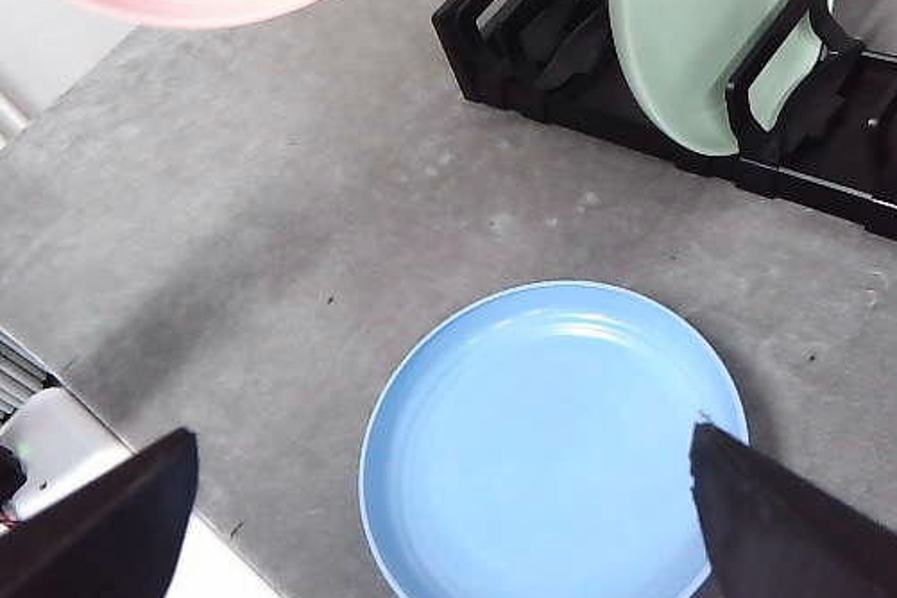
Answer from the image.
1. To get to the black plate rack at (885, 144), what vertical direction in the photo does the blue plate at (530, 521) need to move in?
up
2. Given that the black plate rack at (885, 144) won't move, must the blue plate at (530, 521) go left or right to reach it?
right
